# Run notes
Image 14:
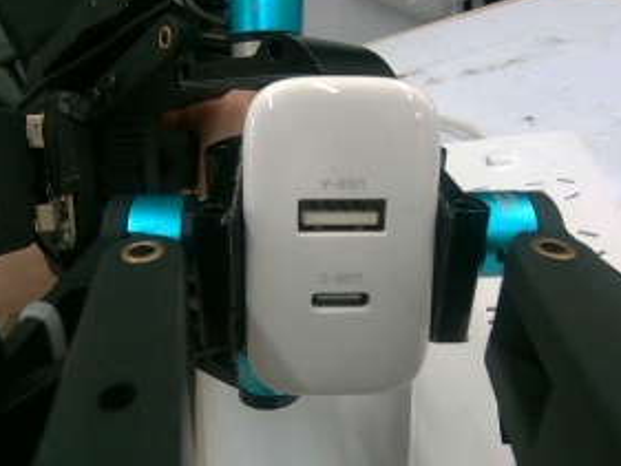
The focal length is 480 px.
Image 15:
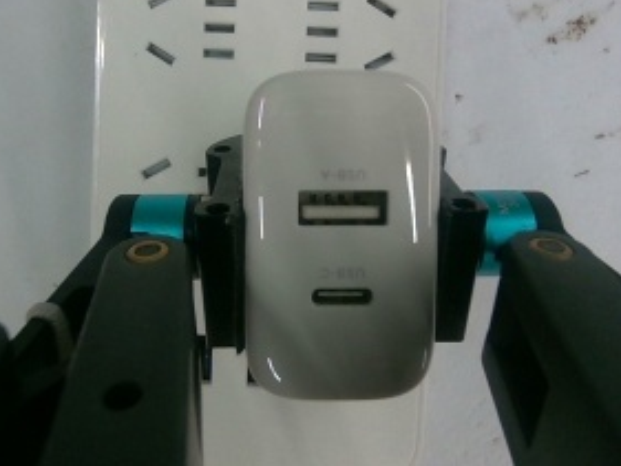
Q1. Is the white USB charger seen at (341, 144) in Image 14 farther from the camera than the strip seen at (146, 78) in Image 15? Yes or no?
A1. no

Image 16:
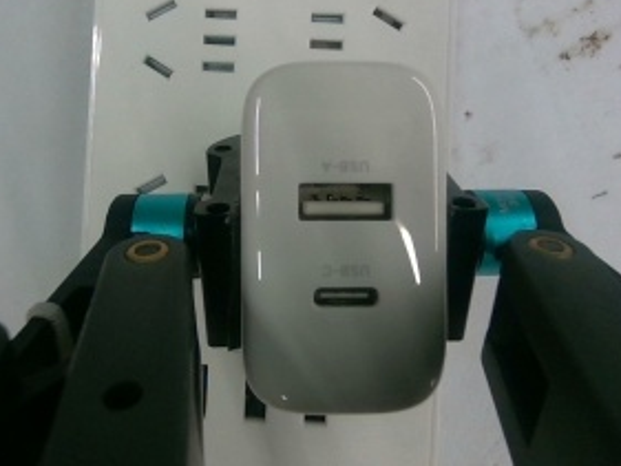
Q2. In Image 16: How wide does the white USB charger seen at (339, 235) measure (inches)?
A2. 1.4 inches

